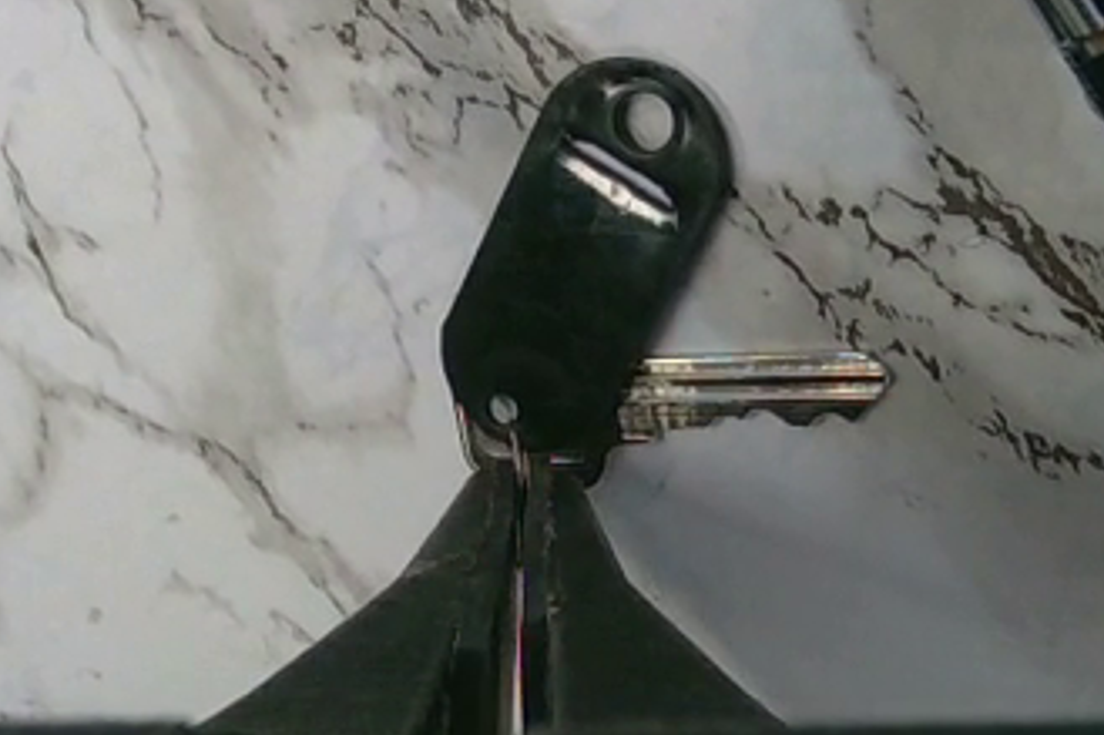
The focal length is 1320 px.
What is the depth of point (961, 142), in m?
0.126
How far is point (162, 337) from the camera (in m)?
0.181
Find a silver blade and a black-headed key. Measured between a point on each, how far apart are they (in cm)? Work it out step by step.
Silver blade: pixel (756, 394), depth ≈ 14.4 cm
Black-headed key: pixel (592, 260), depth ≈ 14.4 cm
Offset in the image plane ≈ 2.3 cm
Depth offset = 14.4 − 14.4 = 0.0 cm
Distance = √(offset in the image plane² + depth offset²) = √(2.3² + 0.0²) = 2.3 cm
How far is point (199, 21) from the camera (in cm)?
16.0
